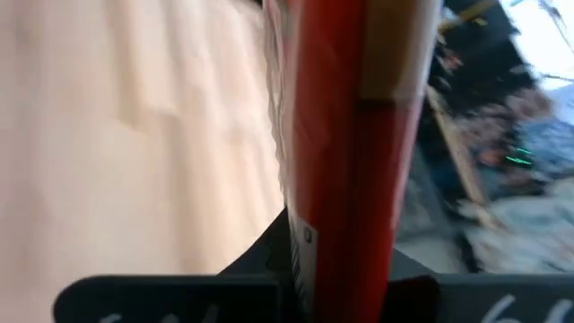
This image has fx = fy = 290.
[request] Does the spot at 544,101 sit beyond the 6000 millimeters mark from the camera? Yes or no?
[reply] no
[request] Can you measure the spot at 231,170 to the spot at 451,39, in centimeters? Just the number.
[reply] 287.8
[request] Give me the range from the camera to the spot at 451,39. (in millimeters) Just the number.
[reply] 2547
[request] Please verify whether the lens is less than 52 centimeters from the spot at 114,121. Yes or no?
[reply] yes
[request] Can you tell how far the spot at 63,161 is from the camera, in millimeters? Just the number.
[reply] 239
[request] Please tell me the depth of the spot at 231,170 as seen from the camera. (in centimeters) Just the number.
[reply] 38.2
